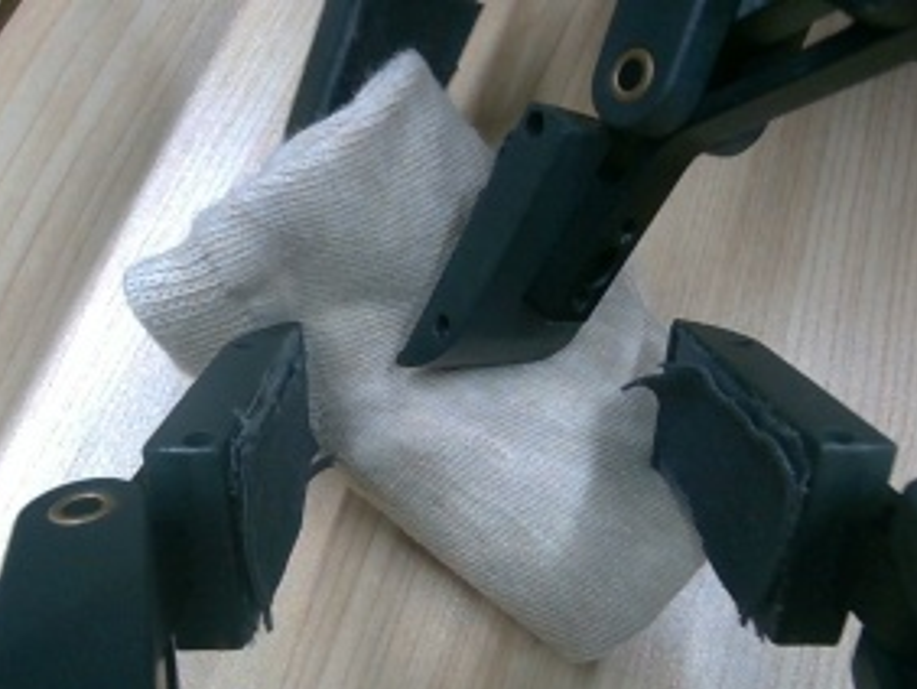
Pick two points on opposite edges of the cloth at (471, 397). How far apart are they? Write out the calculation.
Real size ≈ 8.1 cm
Opposite edges: (263, 172), (663, 603)
Size in pixels = sqrt((663 - 263)^2 + (603 - 172)^2) = 588 px
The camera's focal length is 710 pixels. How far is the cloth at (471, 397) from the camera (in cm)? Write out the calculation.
Distance from the camera = focal length * real size / size in pixels = 710 * 8.1 / 588 = 9.8 cm
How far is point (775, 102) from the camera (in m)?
0.078
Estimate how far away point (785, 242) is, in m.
0.136
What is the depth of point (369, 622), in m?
0.114
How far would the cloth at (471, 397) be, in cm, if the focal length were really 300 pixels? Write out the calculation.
Distance from the camera = focal length * real size / size in pixels = 300 * 8.1 / 588 = 4.1 cm
